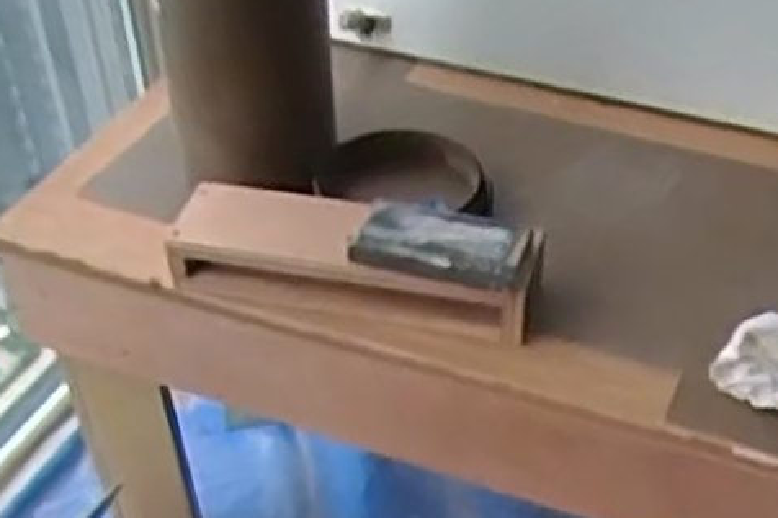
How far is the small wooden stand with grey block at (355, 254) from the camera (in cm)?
111.8
